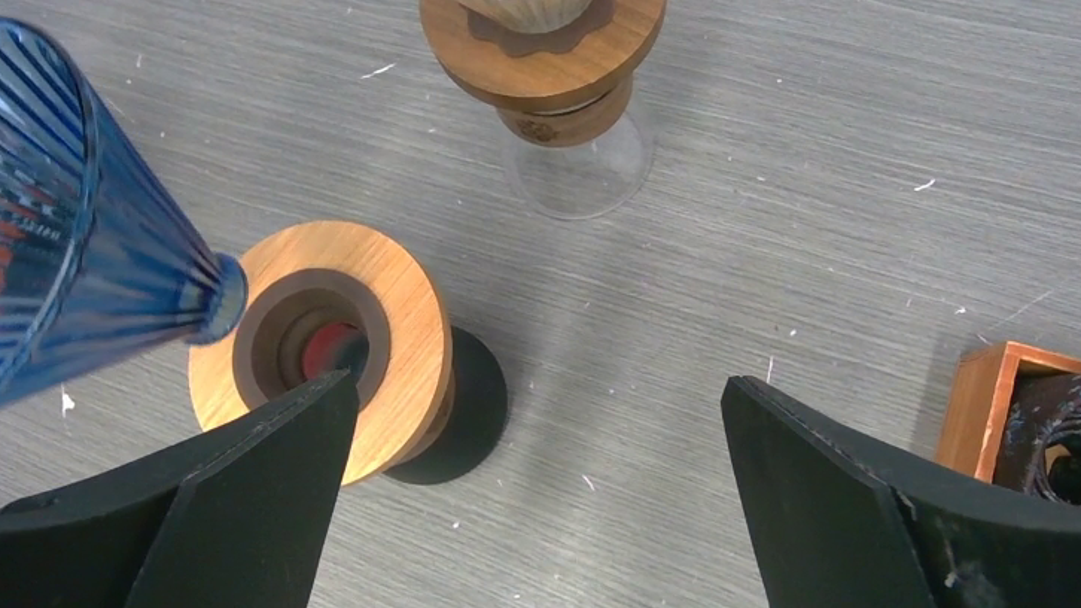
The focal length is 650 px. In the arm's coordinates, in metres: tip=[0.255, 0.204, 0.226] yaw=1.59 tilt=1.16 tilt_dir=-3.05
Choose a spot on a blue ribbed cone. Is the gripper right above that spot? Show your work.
Blue ribbed cone: pixel (75, 274)
Going straight down, the gripper lands at: (606, 451)
Error right in the image ≈ -0.079 m
Error up in the image ≈ 0.016 m
Image right, in the arm's axes = (cos(yaw), sin(yaw)) = (cos(1.59), sin(1.59)) = (-0.019, 1.000)
Image up, in the arm's axes = (-sin(yaw), cos(yaw)) = (-1.000, -0.019)
Move = error right * image right + error up * image up = -0.079 * (-0.019, 1.000) + 0.016 * (-1.000, -0.019) = (-0.014, -0.079) m
New position = tip + move = (0.255, 0.204) + (-0.014, -0.079) = (0.241, 0.125) m
Length of the move = sqrt((-0.014)^2 + (-0.079)^2) = 0.080 m
Lined up (within 0.02 m)? 0.080 >= 0.02, so no
